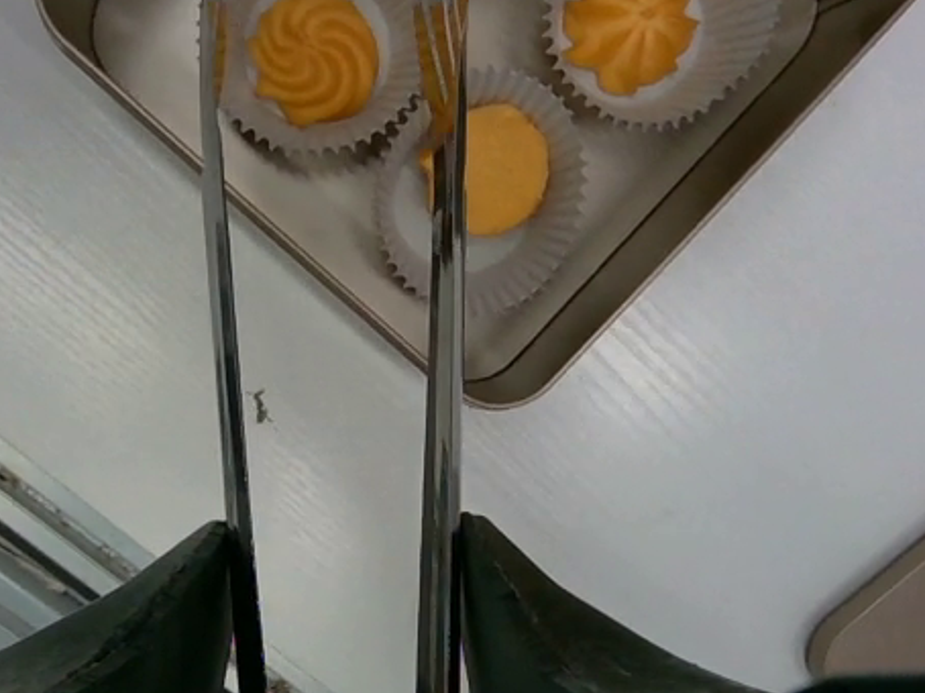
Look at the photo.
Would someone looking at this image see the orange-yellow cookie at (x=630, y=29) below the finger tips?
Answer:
no
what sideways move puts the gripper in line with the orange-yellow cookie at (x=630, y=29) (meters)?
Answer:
0.088 m to the right
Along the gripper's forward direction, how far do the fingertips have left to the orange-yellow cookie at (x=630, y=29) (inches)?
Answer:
7.2 in
